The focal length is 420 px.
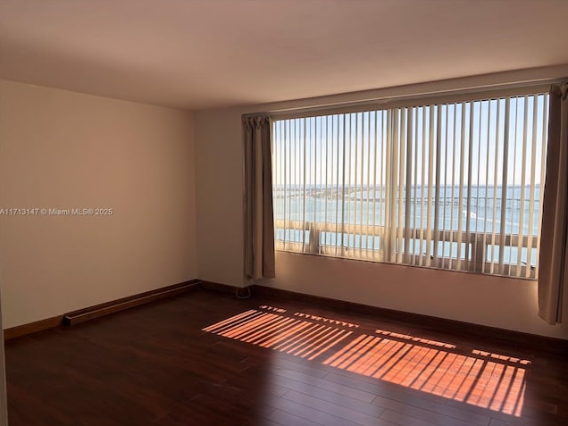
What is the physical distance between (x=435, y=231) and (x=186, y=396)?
2677mm

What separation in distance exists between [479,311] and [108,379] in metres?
3.26

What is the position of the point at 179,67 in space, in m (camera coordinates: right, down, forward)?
(-0.85, -1.19, 3.42)

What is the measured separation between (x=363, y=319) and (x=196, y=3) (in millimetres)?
3411

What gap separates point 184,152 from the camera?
5.60 m

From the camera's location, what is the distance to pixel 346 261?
471 cm

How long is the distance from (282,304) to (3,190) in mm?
3098

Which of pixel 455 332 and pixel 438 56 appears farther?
pixel 455 332

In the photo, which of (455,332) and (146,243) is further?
(146,243)

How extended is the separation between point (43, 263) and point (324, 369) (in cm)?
290

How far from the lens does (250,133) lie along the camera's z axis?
5198mm

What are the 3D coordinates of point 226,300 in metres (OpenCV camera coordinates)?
(-0.71, 1.09, 5.21)

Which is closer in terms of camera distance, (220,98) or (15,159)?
(15,159)

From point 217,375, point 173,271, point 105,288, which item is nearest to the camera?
point 217,375

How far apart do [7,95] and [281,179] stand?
2893mm

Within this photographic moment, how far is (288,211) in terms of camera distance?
5121 mm

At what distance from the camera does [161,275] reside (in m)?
5.34

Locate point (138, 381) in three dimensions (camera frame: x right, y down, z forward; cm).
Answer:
(-106, 123, 307)

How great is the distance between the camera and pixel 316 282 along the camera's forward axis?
4.95 meters

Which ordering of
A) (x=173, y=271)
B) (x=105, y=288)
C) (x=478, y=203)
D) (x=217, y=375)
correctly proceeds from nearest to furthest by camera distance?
1. (x=217, y=375)
2. (x=478, y=203)
3. (x=105, y=288)
4. (x=173, y=271)

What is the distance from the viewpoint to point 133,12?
231cm

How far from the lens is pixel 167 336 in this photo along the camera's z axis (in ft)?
13.0

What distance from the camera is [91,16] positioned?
238 cm
